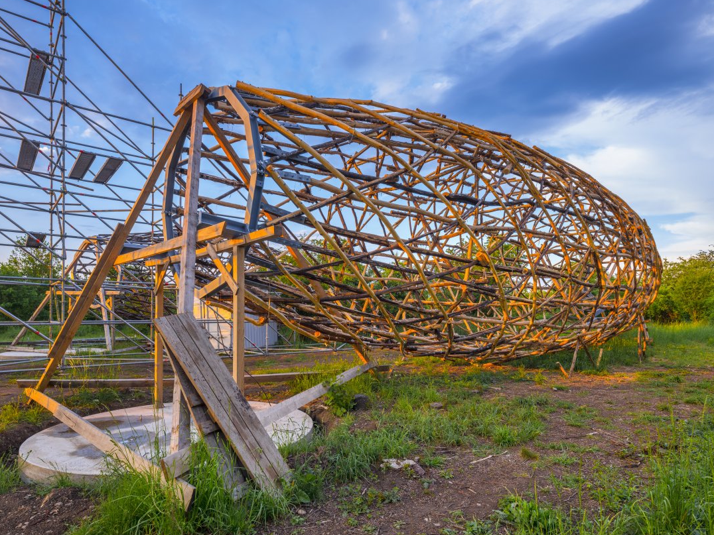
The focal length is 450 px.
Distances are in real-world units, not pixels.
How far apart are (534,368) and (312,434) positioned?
188 inches

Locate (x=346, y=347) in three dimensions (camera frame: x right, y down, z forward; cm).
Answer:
(-29, 221, 1234)

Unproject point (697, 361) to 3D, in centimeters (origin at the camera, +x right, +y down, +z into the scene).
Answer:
(585, 162, 777)

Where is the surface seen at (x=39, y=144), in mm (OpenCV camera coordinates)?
(-6080, -2353, 8520)

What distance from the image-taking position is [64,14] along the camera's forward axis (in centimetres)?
788

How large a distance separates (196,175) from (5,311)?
519 cm

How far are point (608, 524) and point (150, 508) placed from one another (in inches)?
91.5

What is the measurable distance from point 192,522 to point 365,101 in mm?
3921

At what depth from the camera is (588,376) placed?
22.2 feet

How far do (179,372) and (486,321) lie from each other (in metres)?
4.04

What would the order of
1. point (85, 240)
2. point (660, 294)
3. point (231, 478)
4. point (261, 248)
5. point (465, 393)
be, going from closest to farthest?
point (231, 478), point (261, 248), point (465, 393), point (85, 240), point (660, 294)

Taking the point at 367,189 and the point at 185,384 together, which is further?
the point at 367,189

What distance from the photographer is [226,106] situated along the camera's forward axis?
4.15 meters

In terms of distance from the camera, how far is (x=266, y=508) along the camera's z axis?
104 inches

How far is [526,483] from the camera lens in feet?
9.60

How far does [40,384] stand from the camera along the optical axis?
452 cm

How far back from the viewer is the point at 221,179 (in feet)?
16.7

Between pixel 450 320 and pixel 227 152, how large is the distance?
3.02 meters

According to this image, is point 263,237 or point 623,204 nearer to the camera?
point 263,237

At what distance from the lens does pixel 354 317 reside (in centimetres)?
663

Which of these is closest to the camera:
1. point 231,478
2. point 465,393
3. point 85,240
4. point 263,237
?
point 231,478

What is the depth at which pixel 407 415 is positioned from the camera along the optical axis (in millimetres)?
4476

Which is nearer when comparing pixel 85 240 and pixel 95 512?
pixel 95 512
